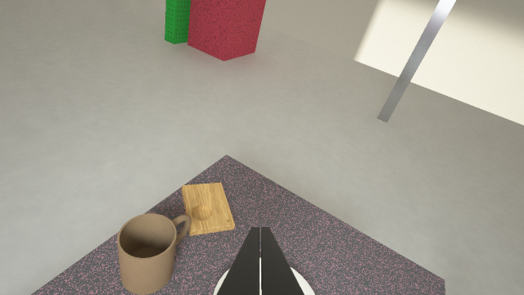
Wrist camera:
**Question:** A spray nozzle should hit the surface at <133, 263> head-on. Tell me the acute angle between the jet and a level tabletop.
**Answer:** 0°

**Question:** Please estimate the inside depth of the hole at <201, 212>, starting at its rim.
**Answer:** 1 cm

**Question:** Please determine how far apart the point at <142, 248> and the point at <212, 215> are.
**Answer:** 12 cm

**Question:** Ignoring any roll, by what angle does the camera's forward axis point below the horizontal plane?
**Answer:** 34°

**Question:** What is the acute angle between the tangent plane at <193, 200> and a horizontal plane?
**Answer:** 0°

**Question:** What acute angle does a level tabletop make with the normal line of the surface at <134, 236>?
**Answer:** 0°

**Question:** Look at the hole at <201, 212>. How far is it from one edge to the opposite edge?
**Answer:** 4 cm

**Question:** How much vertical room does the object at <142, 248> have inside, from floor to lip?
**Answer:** 7 cm

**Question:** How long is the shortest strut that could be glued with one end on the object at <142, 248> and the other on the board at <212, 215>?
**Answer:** 2 cm

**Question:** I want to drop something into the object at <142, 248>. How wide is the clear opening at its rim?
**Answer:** 7 cm

